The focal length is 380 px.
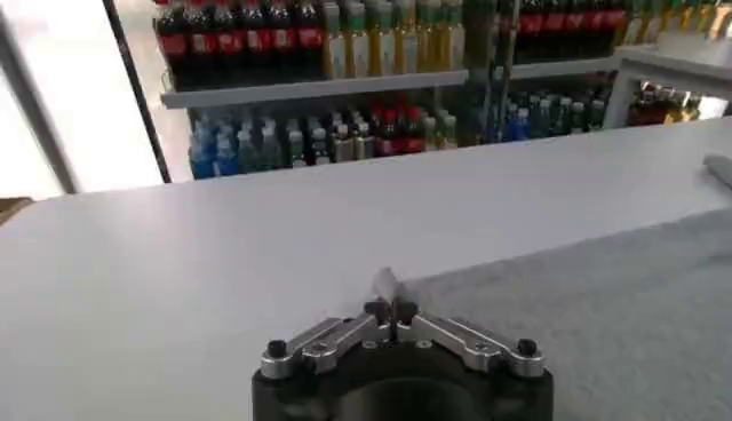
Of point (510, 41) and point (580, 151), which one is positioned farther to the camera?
point (510, 41)

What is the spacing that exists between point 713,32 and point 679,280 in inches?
61.45

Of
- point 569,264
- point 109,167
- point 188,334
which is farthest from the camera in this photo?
point 109,167

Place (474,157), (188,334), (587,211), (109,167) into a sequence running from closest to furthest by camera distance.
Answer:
1. (188,334)
2. (587,211)
3. (474,157)
4. (109,167)

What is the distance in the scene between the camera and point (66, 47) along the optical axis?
4.721ft

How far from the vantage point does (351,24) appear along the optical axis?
3.433ft

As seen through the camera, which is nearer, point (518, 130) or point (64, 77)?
point (518, 130)

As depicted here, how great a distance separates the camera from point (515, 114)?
1267mm

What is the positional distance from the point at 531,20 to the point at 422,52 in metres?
0.350

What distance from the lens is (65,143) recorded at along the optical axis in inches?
63.13

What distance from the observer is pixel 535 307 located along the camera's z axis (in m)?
0.226

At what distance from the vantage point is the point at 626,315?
0.217 m

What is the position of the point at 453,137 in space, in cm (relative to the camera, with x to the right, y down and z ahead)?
(28.2, -25.3, 123.5)

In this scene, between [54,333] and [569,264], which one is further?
[569,264]

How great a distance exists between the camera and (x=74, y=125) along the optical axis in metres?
1.579

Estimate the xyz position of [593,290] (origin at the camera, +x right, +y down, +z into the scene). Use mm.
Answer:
(142, 47, 236)

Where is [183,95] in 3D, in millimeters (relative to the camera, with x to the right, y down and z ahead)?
(-489, -319, 1001)

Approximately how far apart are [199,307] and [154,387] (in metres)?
0.054

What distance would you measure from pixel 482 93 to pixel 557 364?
3.457ft

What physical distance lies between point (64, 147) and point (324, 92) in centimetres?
128.7

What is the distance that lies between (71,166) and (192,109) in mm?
811

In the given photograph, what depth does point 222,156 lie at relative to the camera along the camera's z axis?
1.099 m

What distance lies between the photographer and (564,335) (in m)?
0.206
